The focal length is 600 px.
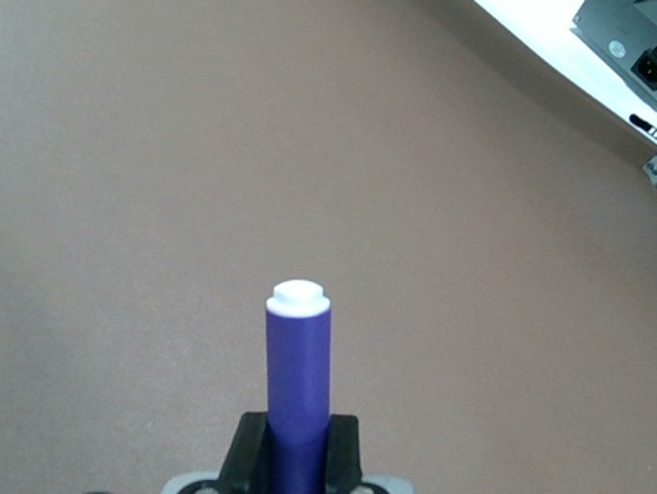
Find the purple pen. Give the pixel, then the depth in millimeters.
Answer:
(295, 403), 143 millimeters

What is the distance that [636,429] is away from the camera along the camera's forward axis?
1.084 ft

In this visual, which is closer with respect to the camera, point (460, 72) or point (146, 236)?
point (146, 236)

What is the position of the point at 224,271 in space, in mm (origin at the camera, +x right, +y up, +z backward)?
(-57, -13, -330)

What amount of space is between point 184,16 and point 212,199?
167mm

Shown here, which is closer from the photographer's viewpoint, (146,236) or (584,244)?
(146,236)

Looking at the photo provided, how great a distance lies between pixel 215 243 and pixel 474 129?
213mm

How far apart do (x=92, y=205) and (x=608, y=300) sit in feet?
1.029

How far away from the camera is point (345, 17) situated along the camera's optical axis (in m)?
0.475

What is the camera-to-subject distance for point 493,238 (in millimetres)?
383

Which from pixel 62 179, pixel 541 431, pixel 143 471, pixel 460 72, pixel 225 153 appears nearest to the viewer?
pixel 143 471

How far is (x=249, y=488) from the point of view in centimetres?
12.8

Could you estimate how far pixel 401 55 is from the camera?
46.4 cm

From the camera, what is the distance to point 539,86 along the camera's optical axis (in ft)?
1.574

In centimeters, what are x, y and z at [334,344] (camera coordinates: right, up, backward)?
(0.3, -5.1, -32.0)

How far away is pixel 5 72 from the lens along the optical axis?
1.214 feet

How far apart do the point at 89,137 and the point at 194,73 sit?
8.7cm

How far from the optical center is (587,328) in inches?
14.17
